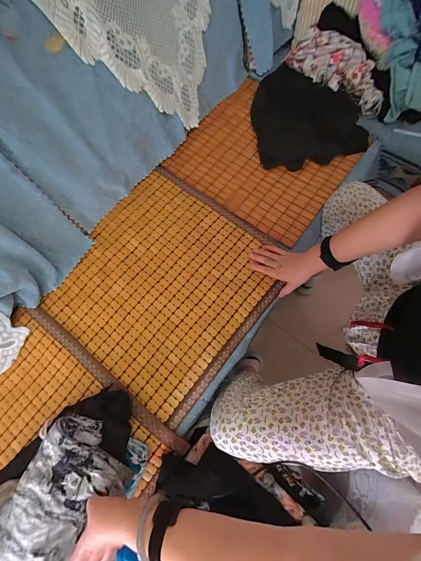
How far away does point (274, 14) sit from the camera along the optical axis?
0.930 m

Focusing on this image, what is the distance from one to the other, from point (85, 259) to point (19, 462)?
1.510 feet

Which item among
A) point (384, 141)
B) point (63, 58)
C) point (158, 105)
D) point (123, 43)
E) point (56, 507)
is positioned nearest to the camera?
point (56, 507)

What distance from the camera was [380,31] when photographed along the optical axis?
0.882 meters

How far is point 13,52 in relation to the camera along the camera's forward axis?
442 mm

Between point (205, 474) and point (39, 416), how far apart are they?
39.9 centimetres

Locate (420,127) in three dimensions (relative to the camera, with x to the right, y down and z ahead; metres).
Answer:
(0.735, -0.535, 0.852)

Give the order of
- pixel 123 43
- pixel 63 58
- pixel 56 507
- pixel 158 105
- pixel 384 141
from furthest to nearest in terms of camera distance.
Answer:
1. pixel 384 141
2. pixel 158 105
3. pixel 123 43
4. pixel 63 58
5. pixel 56 507

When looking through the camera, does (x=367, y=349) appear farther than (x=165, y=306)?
No

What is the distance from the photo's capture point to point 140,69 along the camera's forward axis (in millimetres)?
593

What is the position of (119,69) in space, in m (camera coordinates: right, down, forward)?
(-0.212, -0.491, 0.566)

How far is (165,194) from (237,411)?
2.032 feet

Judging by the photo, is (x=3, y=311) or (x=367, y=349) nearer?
(x=367, y=349)

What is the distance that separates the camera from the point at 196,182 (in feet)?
2.524

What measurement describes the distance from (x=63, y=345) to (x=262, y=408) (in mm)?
488

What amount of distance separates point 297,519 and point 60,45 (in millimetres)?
1057

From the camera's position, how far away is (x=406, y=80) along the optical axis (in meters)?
0.805

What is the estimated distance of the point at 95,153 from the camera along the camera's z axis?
0.612 metres

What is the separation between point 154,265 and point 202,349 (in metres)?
0.264

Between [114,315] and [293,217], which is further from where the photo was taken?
[293,217]

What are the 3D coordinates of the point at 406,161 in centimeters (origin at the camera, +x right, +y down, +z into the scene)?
(68.6, -41.7, 85.1)

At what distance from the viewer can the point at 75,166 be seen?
1.911 feet

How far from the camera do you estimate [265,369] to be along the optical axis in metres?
0.914
